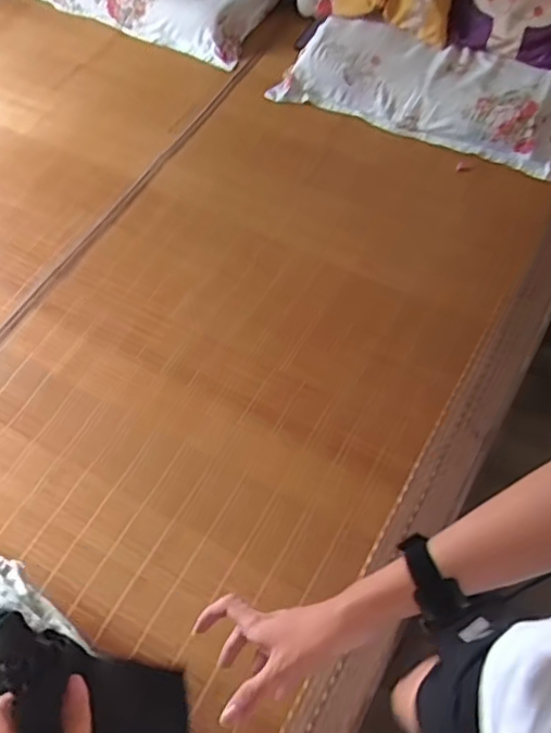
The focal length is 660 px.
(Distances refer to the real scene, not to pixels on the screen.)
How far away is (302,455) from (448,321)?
1.222ft

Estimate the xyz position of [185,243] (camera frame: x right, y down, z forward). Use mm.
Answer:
(-183, -250, 1366)

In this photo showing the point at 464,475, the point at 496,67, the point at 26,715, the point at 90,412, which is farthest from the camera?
the point at 496,67

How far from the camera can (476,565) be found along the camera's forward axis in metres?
0.487

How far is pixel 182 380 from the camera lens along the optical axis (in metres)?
1.215

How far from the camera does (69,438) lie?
1134 millimetres

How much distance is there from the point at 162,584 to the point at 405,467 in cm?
42.5

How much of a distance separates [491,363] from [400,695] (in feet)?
1.798

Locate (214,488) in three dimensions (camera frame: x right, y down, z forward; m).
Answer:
(-0.097, 0.198, 1.066)

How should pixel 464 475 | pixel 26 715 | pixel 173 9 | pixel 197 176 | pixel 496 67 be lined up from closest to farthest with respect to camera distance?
pixel 26 715, pixel 464 475, pixel 496 67, pixel 197 176, pixel 173 9

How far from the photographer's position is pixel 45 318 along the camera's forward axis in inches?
51.52

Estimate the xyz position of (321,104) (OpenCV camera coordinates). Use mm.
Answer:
(106, -597, 1518)

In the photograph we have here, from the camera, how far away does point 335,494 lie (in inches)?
41.40

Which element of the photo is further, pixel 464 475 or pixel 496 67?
pixel 496 67

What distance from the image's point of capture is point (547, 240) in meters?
1.332

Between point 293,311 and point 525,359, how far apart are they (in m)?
0.429

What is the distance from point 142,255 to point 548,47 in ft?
2.852

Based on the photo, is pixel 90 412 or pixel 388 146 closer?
pixel 90 412

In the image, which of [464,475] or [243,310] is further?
[243,310]

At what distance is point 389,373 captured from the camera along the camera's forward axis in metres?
1.162

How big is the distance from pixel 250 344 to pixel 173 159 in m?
0.512

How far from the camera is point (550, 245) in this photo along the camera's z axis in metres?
1.343

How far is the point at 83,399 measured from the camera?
46.43 inches
